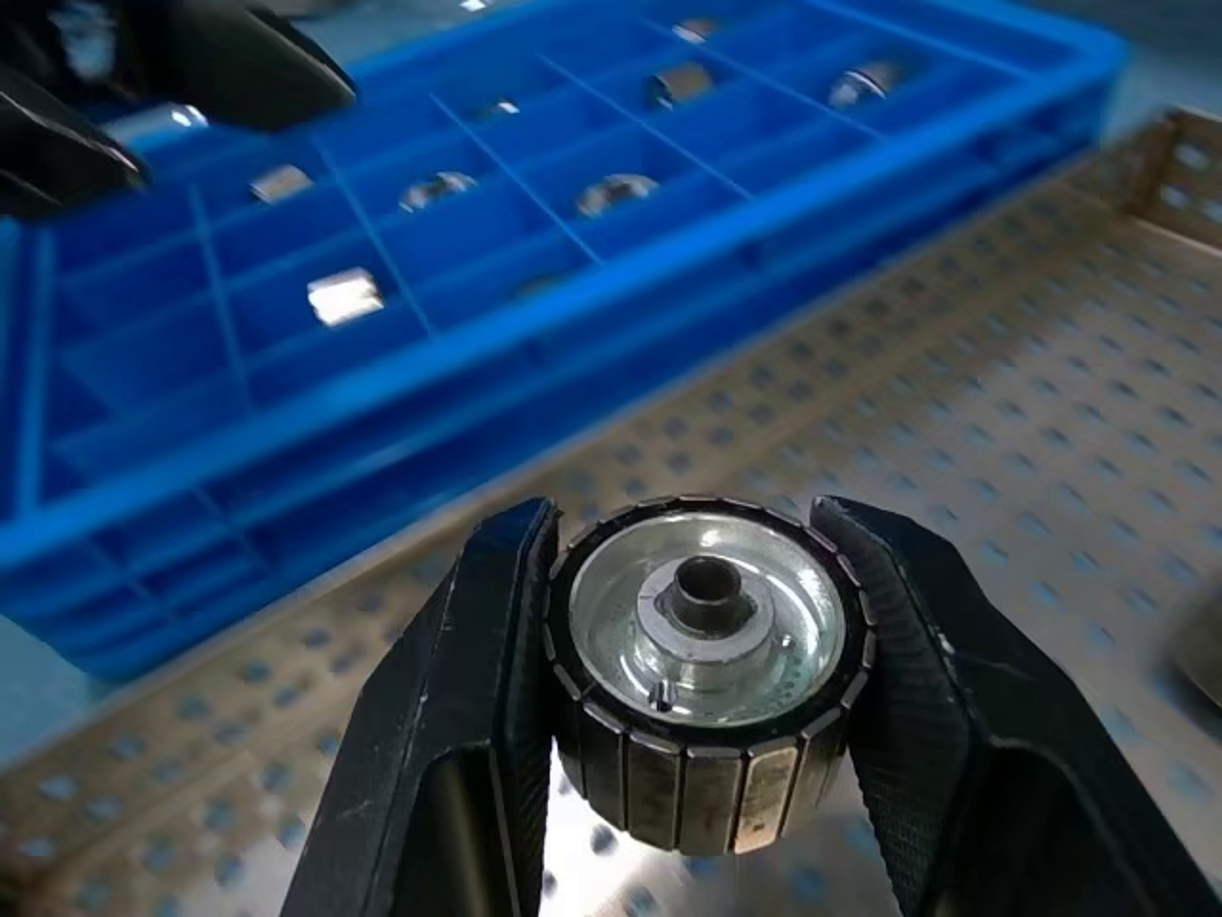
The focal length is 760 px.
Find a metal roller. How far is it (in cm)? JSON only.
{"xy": [711, 639], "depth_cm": 7.4}
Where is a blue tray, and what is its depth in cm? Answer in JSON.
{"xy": [218, 444], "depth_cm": 17.5}
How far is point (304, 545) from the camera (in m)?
0.210
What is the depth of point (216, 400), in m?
0.219
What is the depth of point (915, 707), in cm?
6.7
